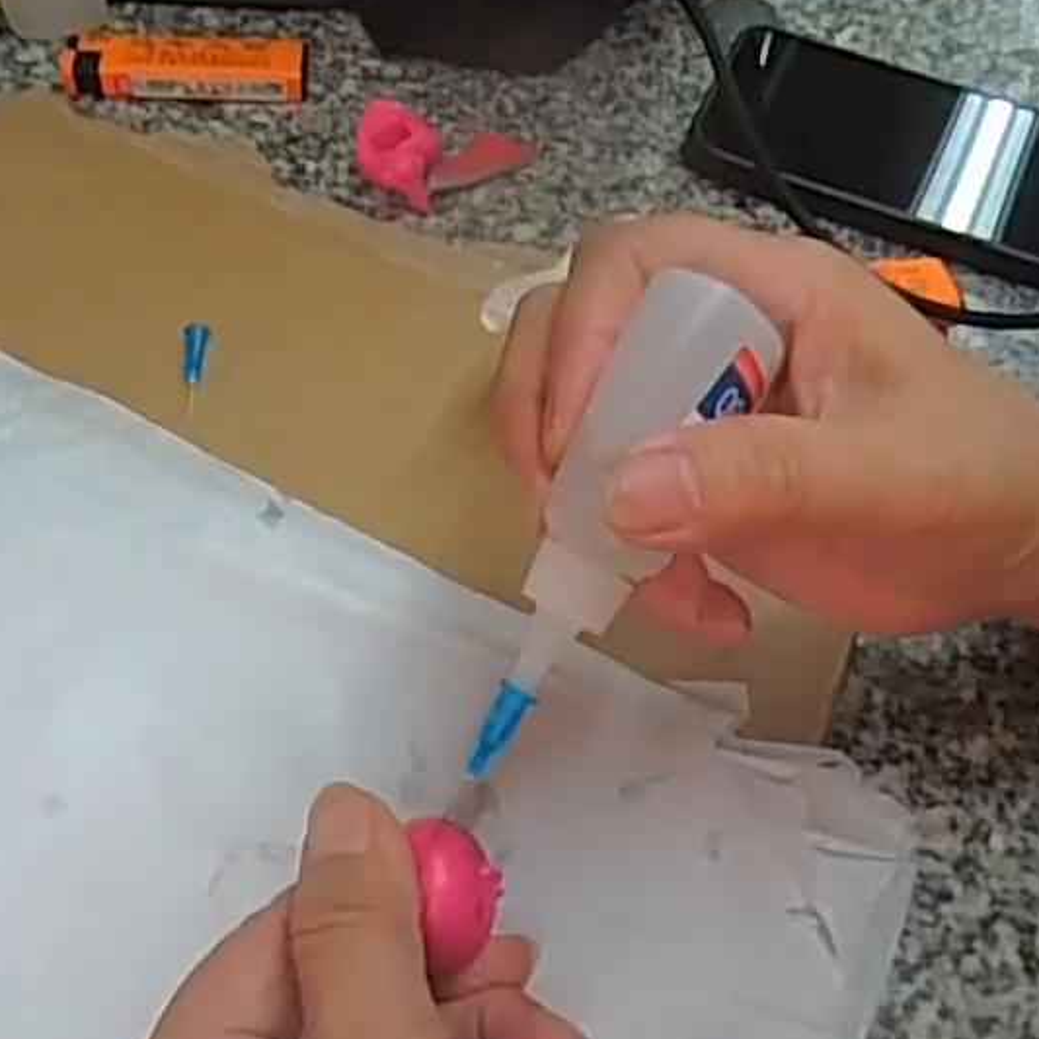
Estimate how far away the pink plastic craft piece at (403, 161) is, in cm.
41.0
